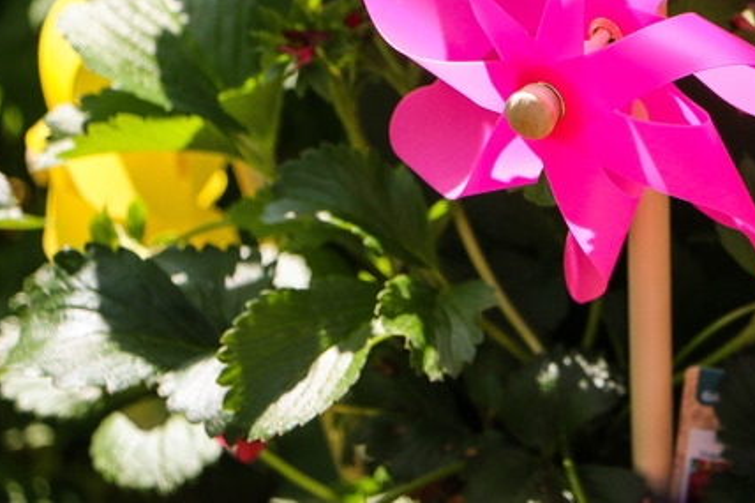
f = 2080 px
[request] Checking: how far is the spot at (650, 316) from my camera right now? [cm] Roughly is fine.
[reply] 77
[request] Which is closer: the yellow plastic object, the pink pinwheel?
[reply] pink pinwheel
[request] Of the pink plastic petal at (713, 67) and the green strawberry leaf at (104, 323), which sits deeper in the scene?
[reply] green strawberry leaf
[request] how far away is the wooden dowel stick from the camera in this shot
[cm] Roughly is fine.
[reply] 77
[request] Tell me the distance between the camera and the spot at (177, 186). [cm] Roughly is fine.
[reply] 93
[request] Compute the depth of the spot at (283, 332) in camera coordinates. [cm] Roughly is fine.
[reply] 75
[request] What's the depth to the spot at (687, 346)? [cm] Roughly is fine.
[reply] 82
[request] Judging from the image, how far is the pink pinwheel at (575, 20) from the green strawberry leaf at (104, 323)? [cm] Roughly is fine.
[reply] 26
